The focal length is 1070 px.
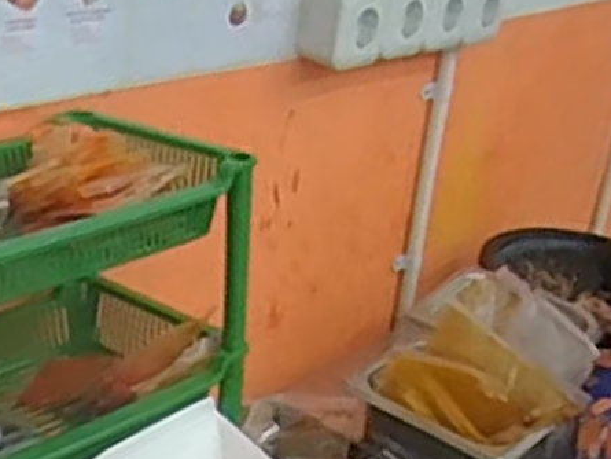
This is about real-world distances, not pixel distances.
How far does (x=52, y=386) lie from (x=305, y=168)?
43.5 cm

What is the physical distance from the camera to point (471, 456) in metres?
0.93

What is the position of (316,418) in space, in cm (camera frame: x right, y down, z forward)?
(1.1, 18.2, 103.1)

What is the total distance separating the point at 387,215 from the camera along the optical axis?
136.3 centimetres

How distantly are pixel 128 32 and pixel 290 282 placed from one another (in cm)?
40.5

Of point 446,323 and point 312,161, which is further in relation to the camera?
point 312,161

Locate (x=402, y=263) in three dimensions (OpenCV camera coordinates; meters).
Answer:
(0.126, 0.044, 1.409)

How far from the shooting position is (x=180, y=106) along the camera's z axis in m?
0.99

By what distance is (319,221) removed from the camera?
122.8 cm

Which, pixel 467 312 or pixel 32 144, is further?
pixel 467 312

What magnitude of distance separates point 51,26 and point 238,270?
0.24 metres

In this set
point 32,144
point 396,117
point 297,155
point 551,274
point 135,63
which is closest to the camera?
point 32,144

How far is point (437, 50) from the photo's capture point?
1.23 meters

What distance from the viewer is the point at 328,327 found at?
1.30m

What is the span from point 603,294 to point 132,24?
77.1 centimetres

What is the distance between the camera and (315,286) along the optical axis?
4.100 ft

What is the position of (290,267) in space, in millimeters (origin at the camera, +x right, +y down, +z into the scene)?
(-17, 43, 1204)

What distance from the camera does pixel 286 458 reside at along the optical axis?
992 mm

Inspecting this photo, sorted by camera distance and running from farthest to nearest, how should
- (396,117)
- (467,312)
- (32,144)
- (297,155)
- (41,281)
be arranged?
(396,117) > (297,155) > (467,312) > (32,144) > (41,281)

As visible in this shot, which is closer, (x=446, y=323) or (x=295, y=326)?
(x=446, y=323)

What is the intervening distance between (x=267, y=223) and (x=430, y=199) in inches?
13.56

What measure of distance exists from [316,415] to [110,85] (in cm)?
37.3

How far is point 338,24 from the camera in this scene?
1.06 metres
